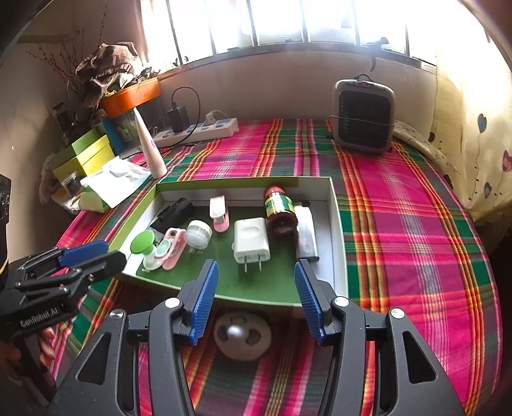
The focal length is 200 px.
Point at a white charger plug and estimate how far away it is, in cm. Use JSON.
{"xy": [251, 240], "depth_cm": 18.2}
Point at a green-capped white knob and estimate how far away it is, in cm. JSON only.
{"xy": [142, 242], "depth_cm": 18.1}
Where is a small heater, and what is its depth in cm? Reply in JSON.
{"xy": [363, 116], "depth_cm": 27.1}
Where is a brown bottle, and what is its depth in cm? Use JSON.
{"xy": [279, 208], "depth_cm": 18.7}
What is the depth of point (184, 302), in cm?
7.9
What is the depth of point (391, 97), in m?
0.23
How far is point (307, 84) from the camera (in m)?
0.43
